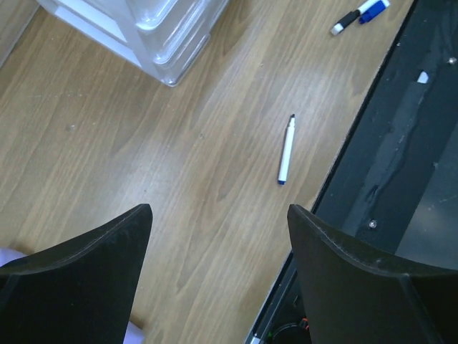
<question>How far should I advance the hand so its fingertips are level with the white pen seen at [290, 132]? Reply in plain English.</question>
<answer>That'd be 180 mm.</answer>
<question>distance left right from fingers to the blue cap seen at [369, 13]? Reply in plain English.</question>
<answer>179 mm to the right or so.</answer>
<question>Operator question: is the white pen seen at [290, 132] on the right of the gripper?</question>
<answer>Yes</answer>
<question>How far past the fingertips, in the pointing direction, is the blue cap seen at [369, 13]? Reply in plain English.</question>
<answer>The blue cap seen at [369, 13] is 294 mm ahead.</answer>
